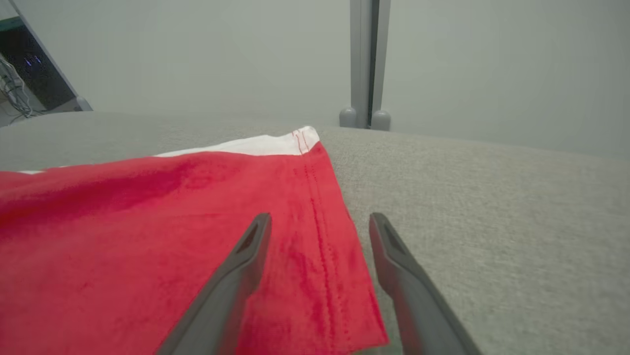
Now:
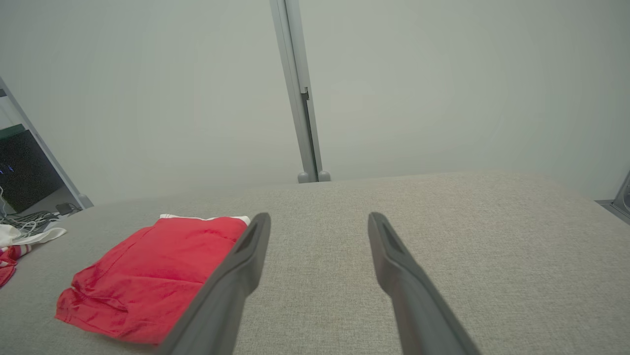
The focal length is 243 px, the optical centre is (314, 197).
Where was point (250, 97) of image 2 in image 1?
out of view
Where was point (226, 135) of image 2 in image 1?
[240, 29]
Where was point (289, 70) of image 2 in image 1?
out of view
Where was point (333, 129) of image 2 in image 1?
[418, 36]
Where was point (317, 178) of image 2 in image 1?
[369, 118]
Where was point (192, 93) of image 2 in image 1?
out of view
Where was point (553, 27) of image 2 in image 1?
out of view
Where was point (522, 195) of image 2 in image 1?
out of view
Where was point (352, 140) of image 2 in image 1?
[447, 62]
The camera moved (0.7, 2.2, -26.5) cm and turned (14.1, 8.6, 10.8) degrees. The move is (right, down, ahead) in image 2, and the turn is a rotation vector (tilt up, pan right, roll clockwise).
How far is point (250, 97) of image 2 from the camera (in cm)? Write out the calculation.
In image 1: out of view, so can't triangulate
Estimated depth: about 72.1 cm
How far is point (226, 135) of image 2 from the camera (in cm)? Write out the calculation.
In image 1: (240, 29)
Lens distortion: small
With the camera's turn undone = (240, 29) rotated by (-14.1, -8.6, -10.8) degrees = (186, 117)
Shift in x = 186 - 226 = -40 px
Pixels from centre = 186 - 314 = -128 px
Depth = (focal length * move right - pixels from centre * move ahead) / shift = (243 * 0.7 - (-128) * (-26.5)) / (-40) = (170.1 - 3392) / (-40) = -3221.9 / (-40) = 80.5 cm
